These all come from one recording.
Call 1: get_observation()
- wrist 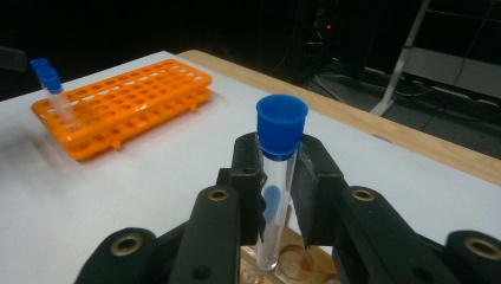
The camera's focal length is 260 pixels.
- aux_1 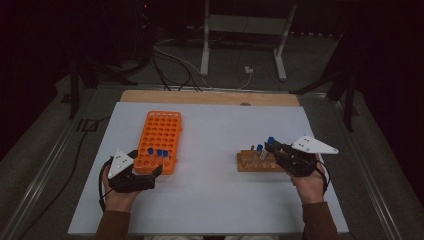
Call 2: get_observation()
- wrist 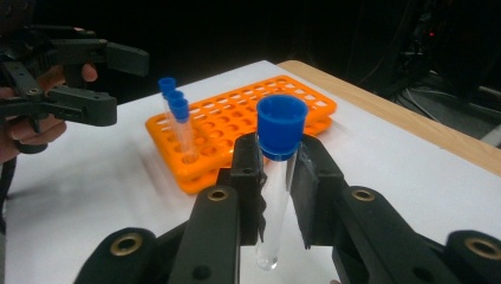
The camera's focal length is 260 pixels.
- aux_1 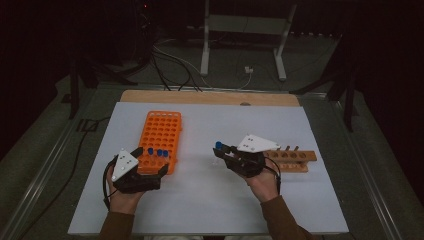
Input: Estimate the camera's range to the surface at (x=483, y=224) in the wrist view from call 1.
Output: 28 centimeters
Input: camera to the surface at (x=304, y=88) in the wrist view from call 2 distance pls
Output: 40 centimeters
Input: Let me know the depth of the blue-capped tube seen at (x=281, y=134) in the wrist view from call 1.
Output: 7 centimeters
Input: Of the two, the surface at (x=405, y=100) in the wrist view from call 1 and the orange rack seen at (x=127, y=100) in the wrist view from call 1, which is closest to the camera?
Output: the orange rack seen at (x=127, y=100) in the wrist view from call 1
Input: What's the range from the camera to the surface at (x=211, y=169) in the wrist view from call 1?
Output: 34 centimeters
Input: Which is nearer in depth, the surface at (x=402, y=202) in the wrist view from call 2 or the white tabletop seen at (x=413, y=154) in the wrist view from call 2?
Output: the surface at (x=402, y=202) in the wrist view from call 2
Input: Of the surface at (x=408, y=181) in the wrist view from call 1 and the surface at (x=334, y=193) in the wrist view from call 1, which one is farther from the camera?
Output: the surface at (x=408, y=181) in the wrist view from call 1
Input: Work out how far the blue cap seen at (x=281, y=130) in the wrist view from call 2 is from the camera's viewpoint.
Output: 7 centimeters
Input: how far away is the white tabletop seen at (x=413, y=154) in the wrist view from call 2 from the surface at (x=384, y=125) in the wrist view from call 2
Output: 7 centimeters
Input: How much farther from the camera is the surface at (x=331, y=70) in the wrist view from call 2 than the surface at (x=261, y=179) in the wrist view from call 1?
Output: 148 centimeters
